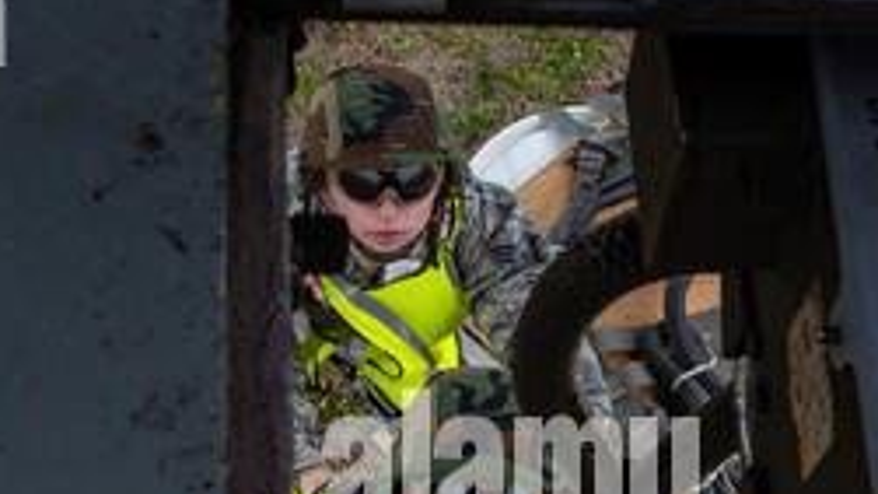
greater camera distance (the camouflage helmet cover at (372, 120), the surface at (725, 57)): The camouflage helmet cover at (372, 120).
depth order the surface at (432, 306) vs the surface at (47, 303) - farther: The surface at (432, 306).
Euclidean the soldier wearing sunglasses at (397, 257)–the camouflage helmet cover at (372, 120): 1 foot.
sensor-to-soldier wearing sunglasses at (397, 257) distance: 14 feet.
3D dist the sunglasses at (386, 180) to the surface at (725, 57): 6 feet.
